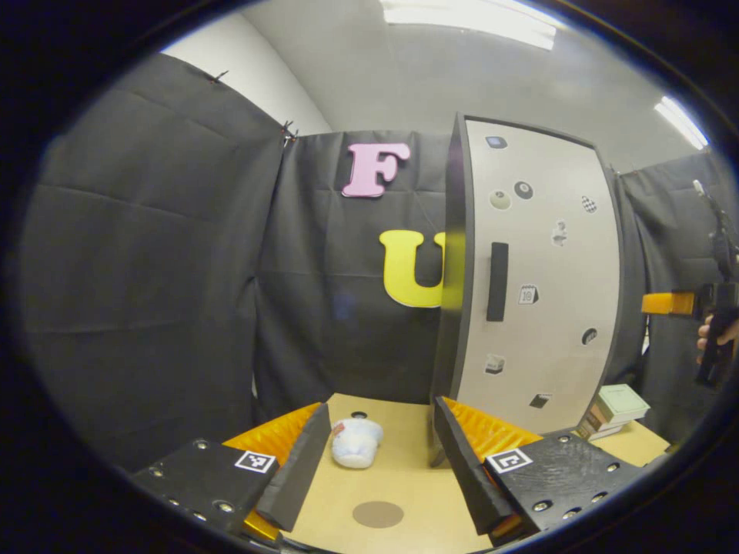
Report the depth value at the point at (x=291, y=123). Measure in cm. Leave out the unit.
114.7
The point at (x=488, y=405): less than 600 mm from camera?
yes
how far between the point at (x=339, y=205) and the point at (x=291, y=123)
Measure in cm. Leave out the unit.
78.3
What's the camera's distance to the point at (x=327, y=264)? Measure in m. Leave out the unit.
0.989
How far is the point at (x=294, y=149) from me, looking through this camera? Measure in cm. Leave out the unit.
109.7
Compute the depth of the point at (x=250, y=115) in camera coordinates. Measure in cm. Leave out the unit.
80.2
